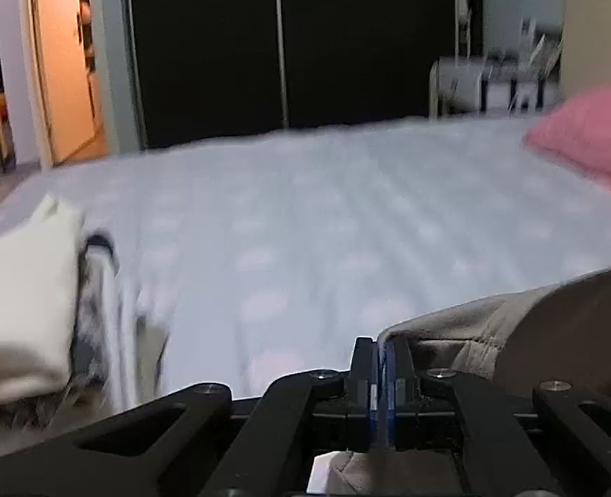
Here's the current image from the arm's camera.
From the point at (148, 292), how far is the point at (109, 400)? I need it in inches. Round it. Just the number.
15
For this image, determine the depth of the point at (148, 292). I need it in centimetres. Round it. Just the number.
82
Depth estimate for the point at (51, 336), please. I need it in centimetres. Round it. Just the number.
38
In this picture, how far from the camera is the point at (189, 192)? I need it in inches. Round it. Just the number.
49
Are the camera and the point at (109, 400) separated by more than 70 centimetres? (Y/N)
N
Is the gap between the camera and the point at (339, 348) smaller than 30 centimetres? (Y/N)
N
